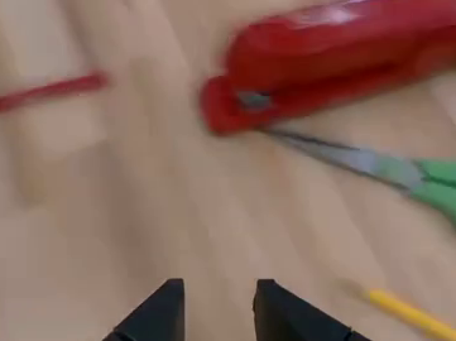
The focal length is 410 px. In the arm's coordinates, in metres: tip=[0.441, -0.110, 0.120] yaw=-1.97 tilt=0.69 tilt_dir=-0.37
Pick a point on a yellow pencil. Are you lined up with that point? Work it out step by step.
Yellow pencil: at (397, 308)
Spot straight below the gripper: (209, 332)
Gap right in the picture ≈ 0.104 m
Gap up in the picture ≈ 0.013 m
Picture right, in the arm's axes = (cos(yaw), sin(yaw)) = (cos(-1.97), sin(-1.97)) = (-0.389, -0.921)
Picture up, in the arm's axes = (-sin(yaw), cos(yaw)) = (0.921, -0.389)
Move = gap right × picture right + gap up × picture up = 0.104 × (-0.389, -0.921) + 0.013 × (0.921, -0.389) = (-0.028, -0.101) m
Target = tip + move = (0.441, -0.110) + (-0.028, -0.101) = (0.413, -0.211) m
Length of the move = √((-0.028)² + (-0.101)²) = 0.105 m
Lined up (within 0.02 m)? 0.105 ≥ 0.02, so no
